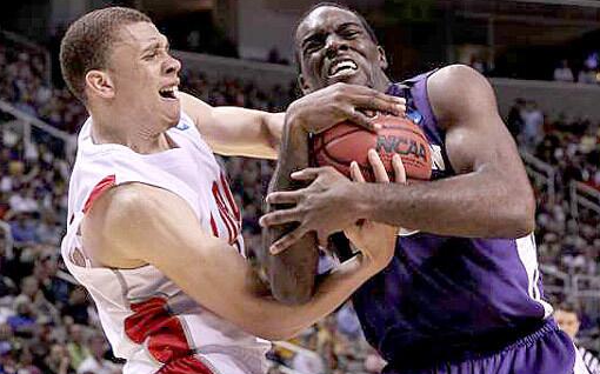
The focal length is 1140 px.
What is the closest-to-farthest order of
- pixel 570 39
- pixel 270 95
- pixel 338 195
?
pixel 338 195, pixel 270 95, pixel 570 39

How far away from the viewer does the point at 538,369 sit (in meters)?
3.23

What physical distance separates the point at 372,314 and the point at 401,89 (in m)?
0.66

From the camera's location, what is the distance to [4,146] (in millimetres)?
13124

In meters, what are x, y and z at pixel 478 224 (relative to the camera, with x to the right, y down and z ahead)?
(0.43, 0.09, 2.76)

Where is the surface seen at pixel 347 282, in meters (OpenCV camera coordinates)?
(0.12, 0.25, 2.99)

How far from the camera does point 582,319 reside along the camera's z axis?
539 inches

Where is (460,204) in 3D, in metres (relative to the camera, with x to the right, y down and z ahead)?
(0.38, 0.04, 2.73)

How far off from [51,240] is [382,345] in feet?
29.0

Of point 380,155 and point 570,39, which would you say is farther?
point 570,39

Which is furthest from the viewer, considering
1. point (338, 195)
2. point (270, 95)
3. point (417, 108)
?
point (270, 95)

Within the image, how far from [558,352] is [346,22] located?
113 cm

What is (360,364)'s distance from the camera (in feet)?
35.5

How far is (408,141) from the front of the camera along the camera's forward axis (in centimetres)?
278

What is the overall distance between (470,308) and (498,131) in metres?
0.55

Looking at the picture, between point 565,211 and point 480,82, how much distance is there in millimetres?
15186

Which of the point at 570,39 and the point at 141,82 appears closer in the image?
the point at 141,82

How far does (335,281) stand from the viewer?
2994 millimetres

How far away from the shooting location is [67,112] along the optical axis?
14849mm

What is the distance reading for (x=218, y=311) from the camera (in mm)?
3028

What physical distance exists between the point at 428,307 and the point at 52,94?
1287 cm

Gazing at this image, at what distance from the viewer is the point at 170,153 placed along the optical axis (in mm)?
3205

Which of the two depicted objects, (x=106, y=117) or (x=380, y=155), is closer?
(x=380, y=155)
